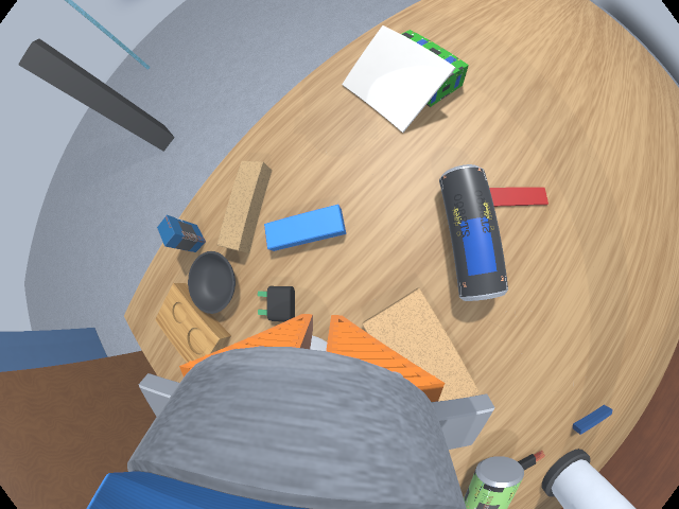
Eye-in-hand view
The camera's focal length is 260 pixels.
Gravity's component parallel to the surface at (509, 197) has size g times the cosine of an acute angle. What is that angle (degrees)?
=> 90
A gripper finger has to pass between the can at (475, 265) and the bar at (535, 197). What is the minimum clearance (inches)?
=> 0.5
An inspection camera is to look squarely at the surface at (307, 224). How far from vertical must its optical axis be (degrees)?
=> 0
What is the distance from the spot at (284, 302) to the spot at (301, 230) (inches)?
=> 3.3
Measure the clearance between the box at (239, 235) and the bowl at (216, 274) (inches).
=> 0.3
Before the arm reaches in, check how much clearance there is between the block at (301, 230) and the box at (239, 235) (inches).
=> 0.8
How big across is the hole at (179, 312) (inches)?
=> 1.2
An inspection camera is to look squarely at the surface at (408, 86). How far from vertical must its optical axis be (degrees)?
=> 37
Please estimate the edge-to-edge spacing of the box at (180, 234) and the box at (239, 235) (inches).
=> 1.7
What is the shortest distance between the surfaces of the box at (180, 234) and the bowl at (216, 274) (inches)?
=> 0.9
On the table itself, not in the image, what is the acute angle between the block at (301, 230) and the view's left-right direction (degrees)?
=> 11
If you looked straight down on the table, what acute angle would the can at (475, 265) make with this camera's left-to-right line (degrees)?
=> 84
